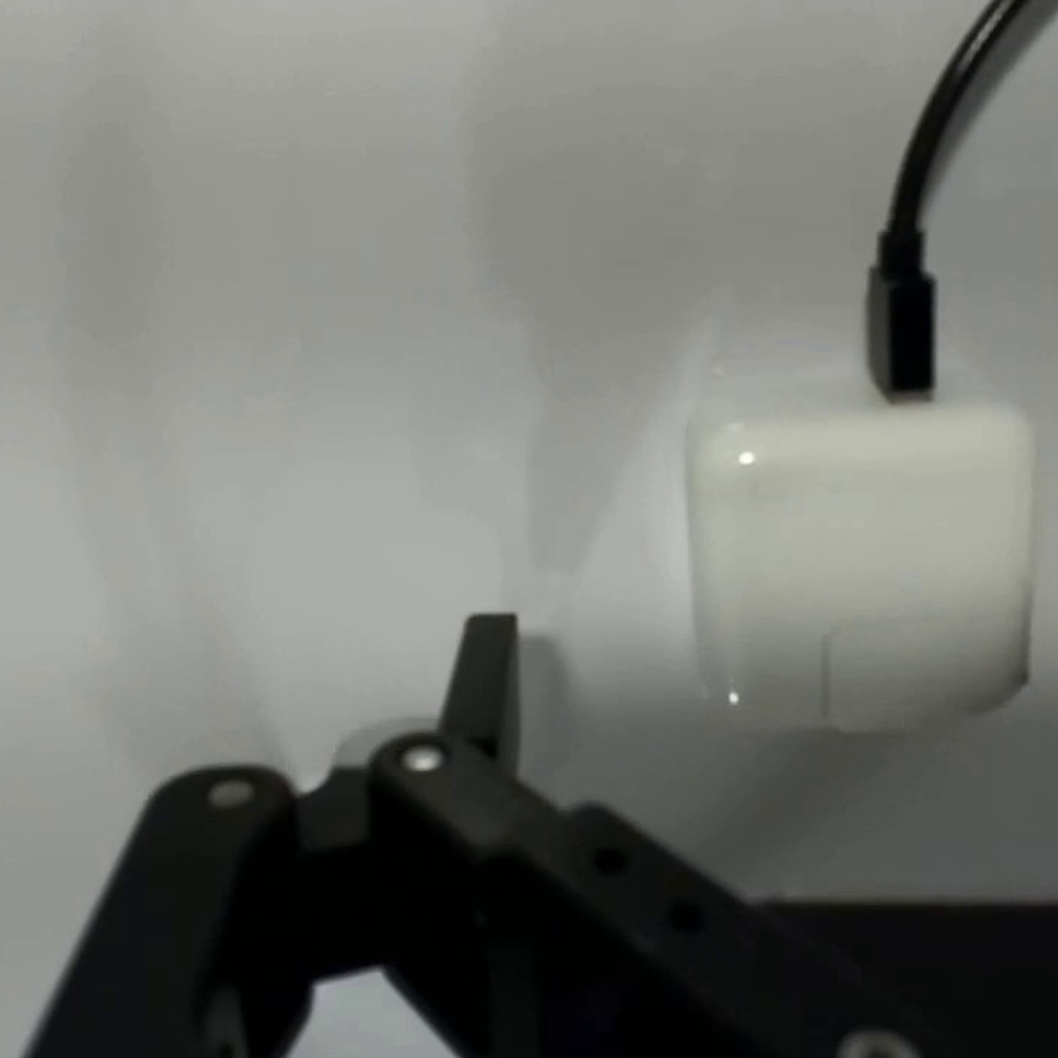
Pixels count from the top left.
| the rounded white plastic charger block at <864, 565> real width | 1.8 inches |
